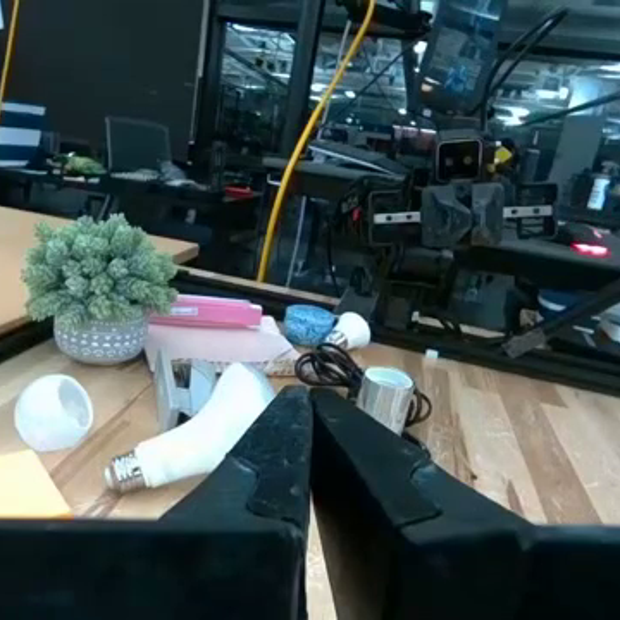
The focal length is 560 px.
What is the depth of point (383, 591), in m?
0.064
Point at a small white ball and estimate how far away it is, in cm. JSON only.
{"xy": [55, 410], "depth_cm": 40.8}
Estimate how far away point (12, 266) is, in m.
0.876
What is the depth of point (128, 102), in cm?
335.6
